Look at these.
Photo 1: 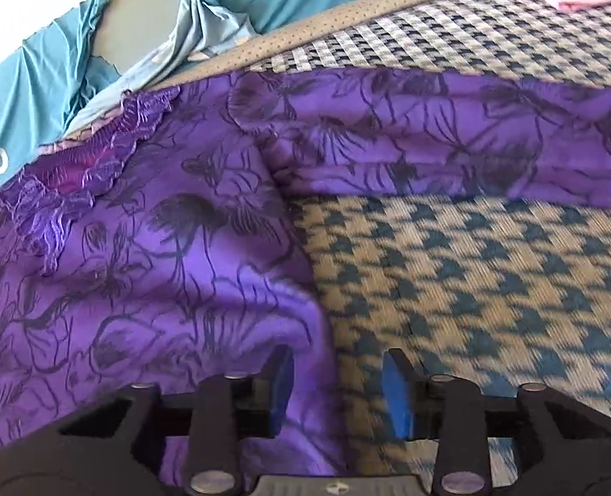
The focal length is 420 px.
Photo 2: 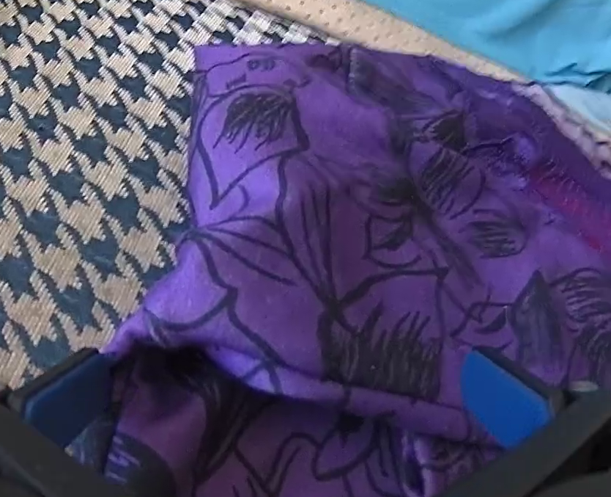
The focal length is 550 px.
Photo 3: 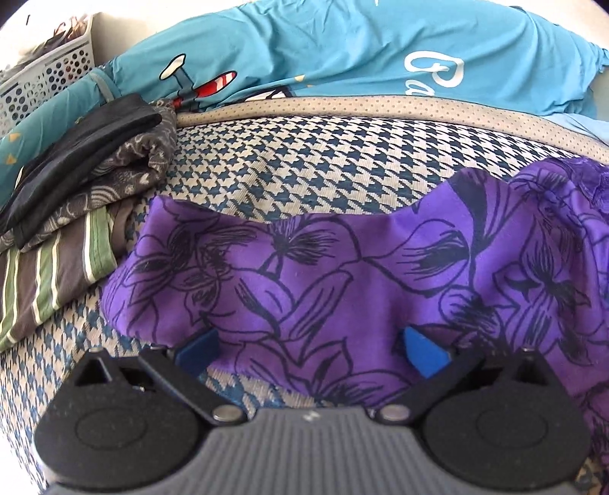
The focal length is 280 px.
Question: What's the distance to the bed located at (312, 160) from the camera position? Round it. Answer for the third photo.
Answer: 25 centimetres

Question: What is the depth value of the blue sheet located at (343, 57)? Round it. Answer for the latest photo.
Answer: 28 centimetres

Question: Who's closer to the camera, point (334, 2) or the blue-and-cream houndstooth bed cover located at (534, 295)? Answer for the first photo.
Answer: The blue-and-cream houndstooth bed cover located at (534, 295)

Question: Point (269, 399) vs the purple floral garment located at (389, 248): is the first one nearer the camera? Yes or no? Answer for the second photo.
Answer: Yes

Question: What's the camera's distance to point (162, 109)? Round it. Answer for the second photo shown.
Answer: 24 centimetres

